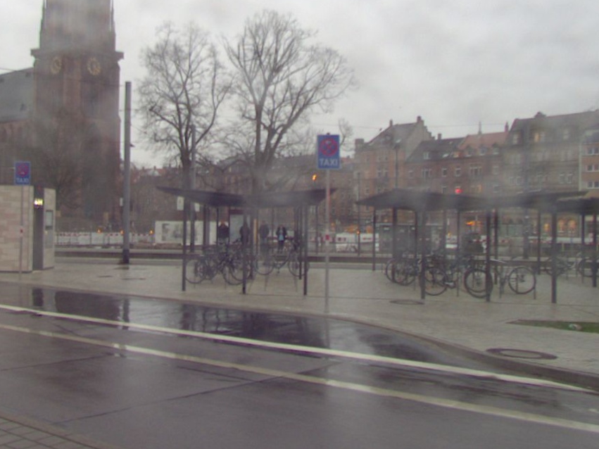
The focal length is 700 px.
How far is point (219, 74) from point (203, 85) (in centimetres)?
423

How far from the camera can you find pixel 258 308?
13514 millimetres

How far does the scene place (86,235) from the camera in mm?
59928

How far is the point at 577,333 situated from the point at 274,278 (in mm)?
11978

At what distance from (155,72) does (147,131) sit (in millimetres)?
8935

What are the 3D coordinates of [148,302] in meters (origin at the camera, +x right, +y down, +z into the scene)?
(-3.14, 1.57, 14.22)

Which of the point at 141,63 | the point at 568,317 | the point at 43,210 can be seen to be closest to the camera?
the point at 568,317

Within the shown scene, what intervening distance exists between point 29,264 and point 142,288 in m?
6.11

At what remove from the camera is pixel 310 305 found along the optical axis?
15.1 meters

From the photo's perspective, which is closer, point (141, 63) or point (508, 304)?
point (508, 304)

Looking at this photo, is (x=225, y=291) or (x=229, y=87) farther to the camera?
(x=229, y=87)

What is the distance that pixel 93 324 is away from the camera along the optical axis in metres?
11.3

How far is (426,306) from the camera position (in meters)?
16.3

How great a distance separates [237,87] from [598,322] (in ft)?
163

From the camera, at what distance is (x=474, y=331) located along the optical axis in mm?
11532

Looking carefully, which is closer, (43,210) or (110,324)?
(110,324)

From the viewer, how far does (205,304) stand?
1403 centimetres

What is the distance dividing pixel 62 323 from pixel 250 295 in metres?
6.72

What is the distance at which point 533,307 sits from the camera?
54.0 feet

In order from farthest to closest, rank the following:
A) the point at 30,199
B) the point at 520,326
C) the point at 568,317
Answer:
the point at 30,199, the point at 568,317, the point at 520,326

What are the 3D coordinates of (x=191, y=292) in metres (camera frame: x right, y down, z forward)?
(-2.72, 1.64, 17.24)

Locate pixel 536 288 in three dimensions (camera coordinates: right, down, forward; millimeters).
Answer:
(6577, 1759, 21095)

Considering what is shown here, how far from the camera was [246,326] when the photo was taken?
17.2 m
